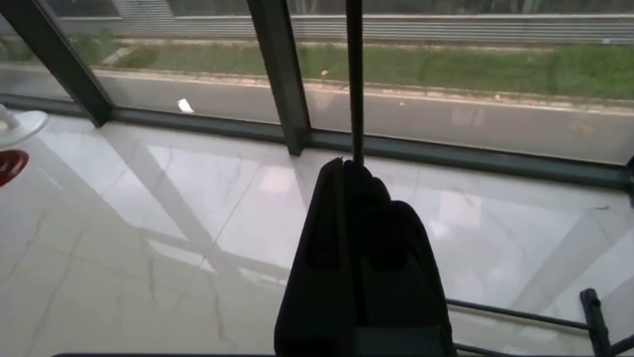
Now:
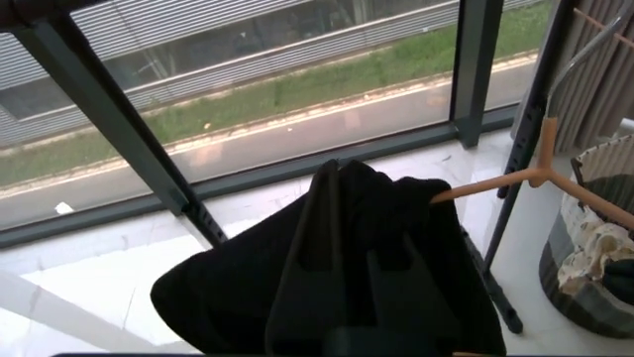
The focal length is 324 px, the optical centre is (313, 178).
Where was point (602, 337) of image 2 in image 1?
out of view
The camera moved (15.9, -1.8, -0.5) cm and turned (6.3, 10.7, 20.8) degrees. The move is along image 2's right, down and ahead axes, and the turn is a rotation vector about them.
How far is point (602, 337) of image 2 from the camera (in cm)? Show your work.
Match in image 1: out of view, so can't triangulate
Estimated depth ~ 66.1 cm
